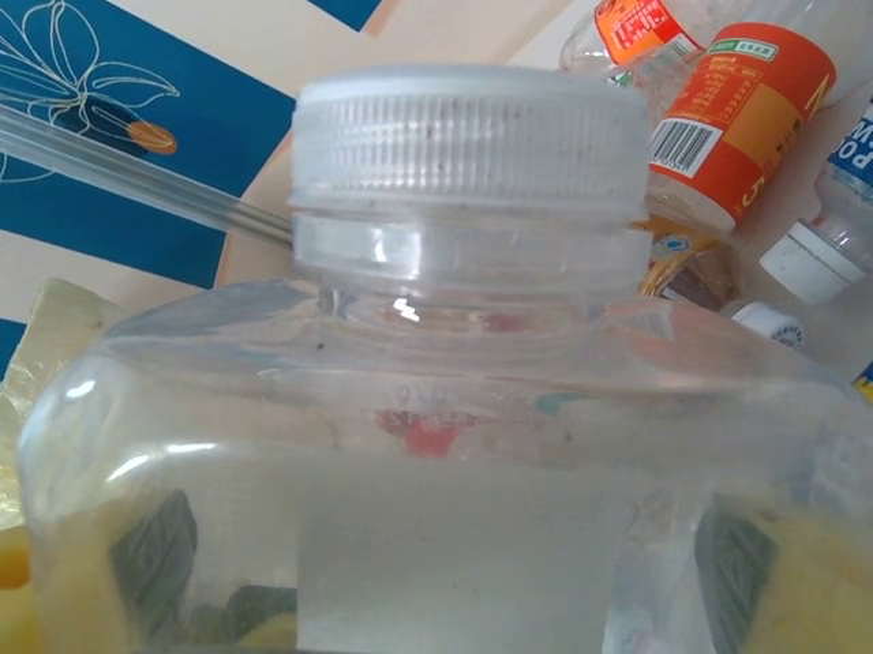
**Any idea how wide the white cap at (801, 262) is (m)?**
Approximately 0.03 metres.

